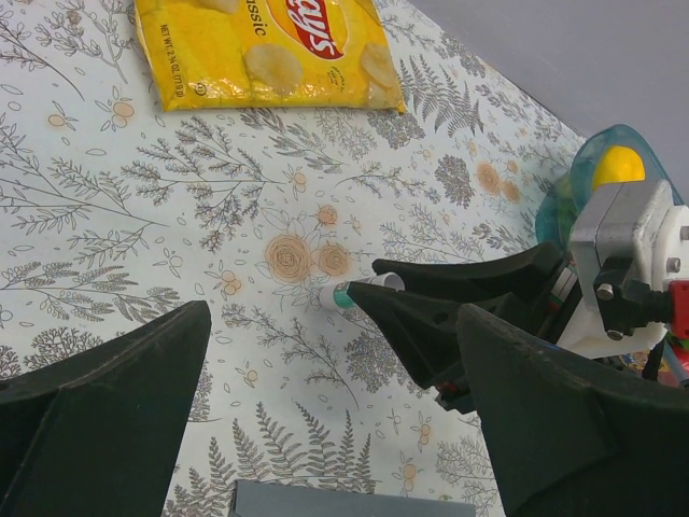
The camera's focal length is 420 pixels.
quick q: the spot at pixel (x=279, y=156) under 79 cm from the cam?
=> Yes.
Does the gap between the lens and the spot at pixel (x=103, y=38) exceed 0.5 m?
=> No.
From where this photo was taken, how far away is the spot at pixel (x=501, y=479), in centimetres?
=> 11.0 cm.
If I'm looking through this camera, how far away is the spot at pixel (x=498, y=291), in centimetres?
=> 22.3 cm.
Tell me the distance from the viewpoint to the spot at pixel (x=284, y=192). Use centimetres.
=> 34.5 cm.
